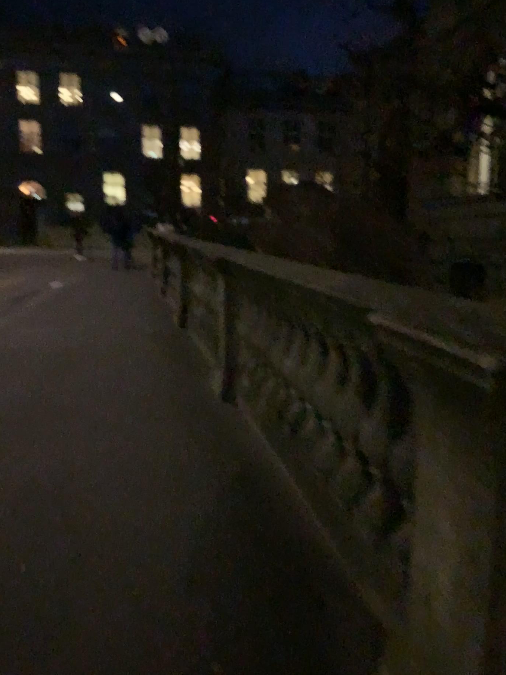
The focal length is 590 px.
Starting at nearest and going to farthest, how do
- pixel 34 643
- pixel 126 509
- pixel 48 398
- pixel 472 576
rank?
pixel 472 576 < pixel 34 643 < pixel 126 509 < pixel 48 398

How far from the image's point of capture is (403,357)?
1707mm

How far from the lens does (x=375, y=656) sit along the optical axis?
5.97ft

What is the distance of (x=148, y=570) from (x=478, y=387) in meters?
1.62

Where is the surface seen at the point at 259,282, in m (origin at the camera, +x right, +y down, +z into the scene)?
(0.04, -0.33, 3.60)

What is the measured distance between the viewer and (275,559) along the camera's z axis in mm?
2357

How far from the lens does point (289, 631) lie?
1934 millimetres

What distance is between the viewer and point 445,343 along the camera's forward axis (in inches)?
48.0

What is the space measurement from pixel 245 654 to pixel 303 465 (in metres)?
1.18

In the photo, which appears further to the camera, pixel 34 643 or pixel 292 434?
pixel 292 434

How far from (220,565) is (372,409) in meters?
0.85

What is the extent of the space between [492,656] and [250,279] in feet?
9.15

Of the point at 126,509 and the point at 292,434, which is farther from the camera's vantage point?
the point at 292,434

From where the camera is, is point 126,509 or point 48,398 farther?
point 48,398

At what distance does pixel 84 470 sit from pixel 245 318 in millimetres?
1521

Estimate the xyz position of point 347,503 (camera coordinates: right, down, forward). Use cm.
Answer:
(38, 67, 239)

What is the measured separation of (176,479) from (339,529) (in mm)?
1037

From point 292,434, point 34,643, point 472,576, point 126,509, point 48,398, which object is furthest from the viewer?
point 48,398

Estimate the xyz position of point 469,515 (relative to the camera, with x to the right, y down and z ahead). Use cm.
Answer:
(48, 39, 131)

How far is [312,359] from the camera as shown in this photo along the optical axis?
2.93m

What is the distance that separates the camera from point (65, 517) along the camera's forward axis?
270cm

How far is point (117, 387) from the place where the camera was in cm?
481

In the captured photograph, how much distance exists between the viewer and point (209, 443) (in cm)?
360
